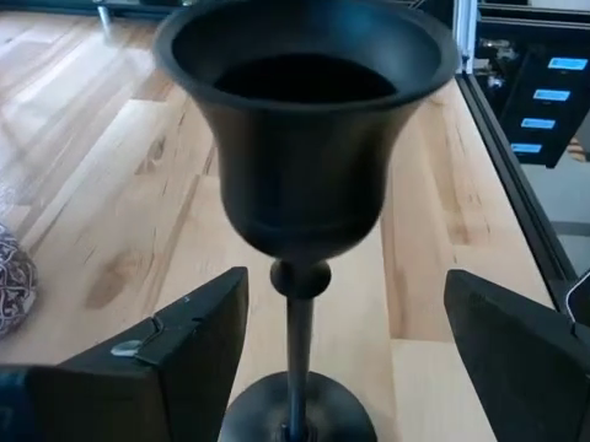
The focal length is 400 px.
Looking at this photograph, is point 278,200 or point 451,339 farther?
point 451,339

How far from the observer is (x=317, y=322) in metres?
0.215

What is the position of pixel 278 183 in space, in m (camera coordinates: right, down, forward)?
(-0.003, -0.006, 0.065)

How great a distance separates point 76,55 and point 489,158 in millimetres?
455

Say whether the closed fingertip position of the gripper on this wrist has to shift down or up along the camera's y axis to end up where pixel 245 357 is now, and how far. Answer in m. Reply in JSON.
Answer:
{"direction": "down", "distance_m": 0.048}

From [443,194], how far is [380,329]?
0.133 metres

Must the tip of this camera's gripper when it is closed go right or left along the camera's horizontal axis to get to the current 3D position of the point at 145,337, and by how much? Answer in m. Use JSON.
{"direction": "left", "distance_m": 0.041}

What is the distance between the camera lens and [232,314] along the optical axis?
0.090 m

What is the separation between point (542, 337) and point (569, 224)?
6.375ft

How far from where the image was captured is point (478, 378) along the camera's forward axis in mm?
88

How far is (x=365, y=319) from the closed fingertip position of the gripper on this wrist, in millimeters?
115

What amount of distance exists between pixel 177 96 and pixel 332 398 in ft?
1.081

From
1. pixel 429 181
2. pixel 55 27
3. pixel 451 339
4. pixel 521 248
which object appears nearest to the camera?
pixel 451 339

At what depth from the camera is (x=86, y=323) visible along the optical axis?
0.694ft

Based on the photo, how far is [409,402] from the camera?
18.4cm

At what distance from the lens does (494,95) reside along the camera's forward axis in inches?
22.63

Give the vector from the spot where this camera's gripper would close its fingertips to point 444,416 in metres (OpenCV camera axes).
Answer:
(0.054, 0.071, 0.070)

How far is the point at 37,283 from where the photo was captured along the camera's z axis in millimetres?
229

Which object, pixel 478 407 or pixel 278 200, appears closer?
pixel 278 200

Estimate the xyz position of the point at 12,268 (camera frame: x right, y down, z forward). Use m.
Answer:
(-0.134, 0.023, 0.194)

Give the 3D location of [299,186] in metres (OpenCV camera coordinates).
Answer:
(0.001, -0.006, 0.064)

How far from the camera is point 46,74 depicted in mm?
425

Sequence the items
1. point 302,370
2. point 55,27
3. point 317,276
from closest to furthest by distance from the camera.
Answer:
point 317,276 → point 302,370 → point 55,27

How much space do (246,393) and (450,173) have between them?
235 millimetres

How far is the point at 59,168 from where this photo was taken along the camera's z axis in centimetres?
30.8

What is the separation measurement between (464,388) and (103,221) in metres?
0.237
